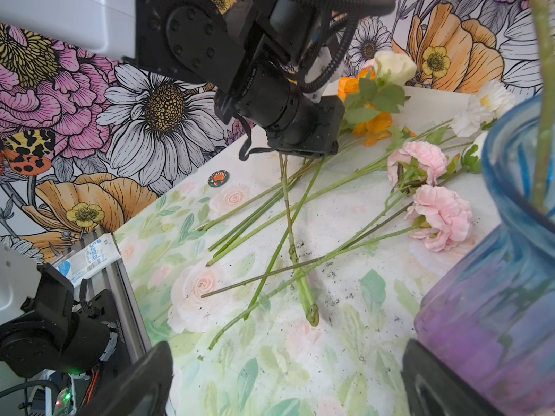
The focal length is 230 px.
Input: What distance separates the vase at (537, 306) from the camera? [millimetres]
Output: 99 millimetres
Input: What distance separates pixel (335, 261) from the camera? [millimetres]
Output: 324 millimetres
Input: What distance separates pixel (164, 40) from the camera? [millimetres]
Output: 181 millimetres
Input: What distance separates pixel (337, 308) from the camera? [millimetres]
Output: 282 millimetres
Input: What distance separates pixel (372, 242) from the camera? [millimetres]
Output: 322 millimetres
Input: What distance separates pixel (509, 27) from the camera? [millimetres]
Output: 394 millimetres
